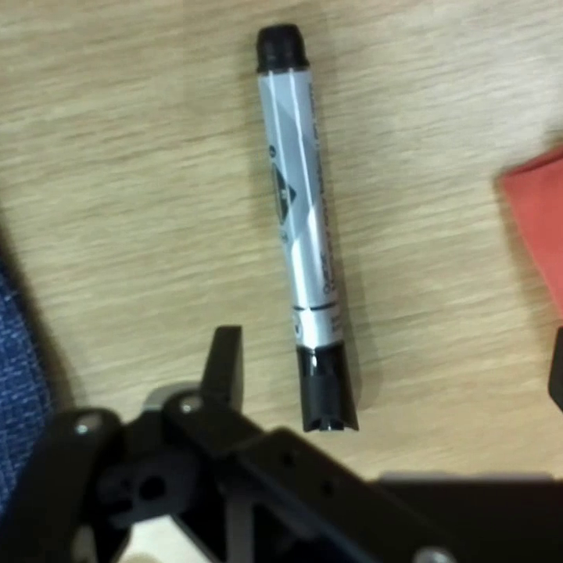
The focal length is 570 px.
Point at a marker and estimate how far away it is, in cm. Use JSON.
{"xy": [285, 69], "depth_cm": 16.6}
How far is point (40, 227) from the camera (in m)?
0.187
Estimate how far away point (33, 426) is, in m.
0.193
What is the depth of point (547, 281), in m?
0.194
